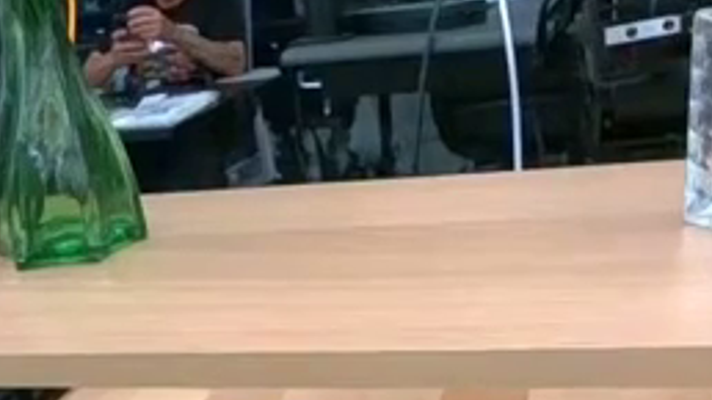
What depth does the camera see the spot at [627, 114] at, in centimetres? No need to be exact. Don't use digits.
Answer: seventy-two centimetres
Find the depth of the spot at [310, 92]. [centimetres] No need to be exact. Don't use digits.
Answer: one hundred twenty-eight centimetres
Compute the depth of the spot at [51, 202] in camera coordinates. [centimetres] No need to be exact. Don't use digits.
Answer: thirty-four centimetres
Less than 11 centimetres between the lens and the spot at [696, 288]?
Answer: no
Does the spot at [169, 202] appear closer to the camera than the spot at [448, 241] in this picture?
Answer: no
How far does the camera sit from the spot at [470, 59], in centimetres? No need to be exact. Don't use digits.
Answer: one hundred fourteen centimetres
